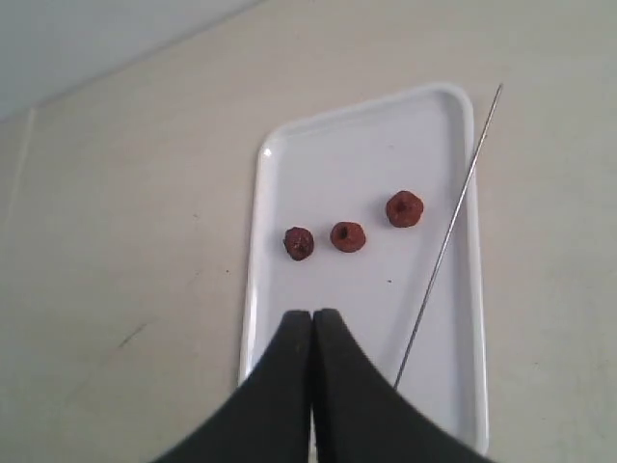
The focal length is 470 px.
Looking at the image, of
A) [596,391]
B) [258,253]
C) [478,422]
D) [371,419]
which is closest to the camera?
[371,419]

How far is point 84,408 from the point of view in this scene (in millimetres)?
533

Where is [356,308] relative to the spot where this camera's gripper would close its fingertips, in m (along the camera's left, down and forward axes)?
(-0.035, 0.037, 0.232)

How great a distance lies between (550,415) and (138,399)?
0.380 metres

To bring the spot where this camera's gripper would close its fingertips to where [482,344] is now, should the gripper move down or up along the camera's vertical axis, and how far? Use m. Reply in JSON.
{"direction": "down", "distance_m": 0.047}

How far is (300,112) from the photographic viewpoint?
17.12 inches

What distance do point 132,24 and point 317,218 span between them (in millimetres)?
336

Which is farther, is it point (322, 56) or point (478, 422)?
point (322, 56)

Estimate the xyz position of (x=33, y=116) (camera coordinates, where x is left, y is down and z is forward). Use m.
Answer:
(0.452, -0.160, 0.793)

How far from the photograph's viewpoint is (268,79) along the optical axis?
0.471m

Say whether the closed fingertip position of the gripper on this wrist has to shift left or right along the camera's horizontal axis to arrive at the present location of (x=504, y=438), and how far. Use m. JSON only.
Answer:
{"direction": "right", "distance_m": 0.112}

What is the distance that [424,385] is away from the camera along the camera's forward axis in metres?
0.311

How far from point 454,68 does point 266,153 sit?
0.178 metres

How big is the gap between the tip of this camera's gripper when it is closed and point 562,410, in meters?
0.213

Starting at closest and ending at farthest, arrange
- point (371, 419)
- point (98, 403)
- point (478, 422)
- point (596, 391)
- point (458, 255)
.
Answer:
point (371, 419), point (596, 391), point (478, 422), point (458, 255), point (98, 403)

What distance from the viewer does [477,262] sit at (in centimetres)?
30.2

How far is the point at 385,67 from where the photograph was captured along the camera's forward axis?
1.273ft

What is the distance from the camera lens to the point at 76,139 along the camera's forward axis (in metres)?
0.686

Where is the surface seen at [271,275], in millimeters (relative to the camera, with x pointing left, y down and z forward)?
(31, 54, 407)

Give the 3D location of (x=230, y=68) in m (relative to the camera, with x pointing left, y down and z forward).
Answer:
(0.081, -0.154, 0.510)

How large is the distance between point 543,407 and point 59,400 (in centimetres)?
53.0

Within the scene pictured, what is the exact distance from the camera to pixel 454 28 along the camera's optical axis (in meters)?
0.358

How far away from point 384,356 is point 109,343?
0.342m

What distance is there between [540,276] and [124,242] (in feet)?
1.458

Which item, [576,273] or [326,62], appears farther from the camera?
[326,62]

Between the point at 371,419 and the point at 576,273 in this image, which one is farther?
the point at 576,273

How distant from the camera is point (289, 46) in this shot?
18.21 inches
